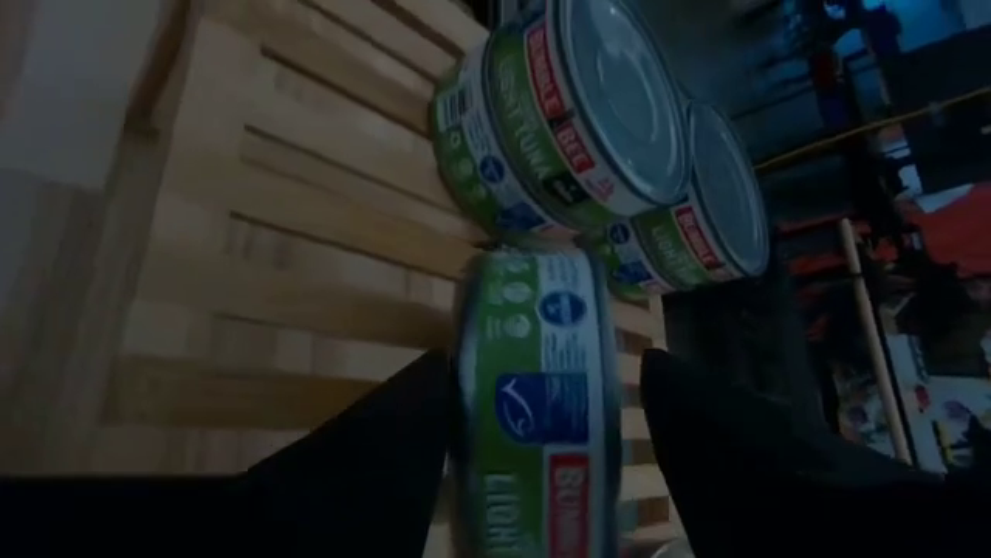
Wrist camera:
Q: Tell me the sideways offset of the green-labelled tin at (534, 406) relative to the end effector. Give it in millimeters. Tell me briefly.
A: Roughly 4 millimetres to the left.
Q: Give me the range from the camera to the green-labelled tin at (534, 406). Give it in millimeters. Tell me briefly.
A: The depth is 91 millimetres.
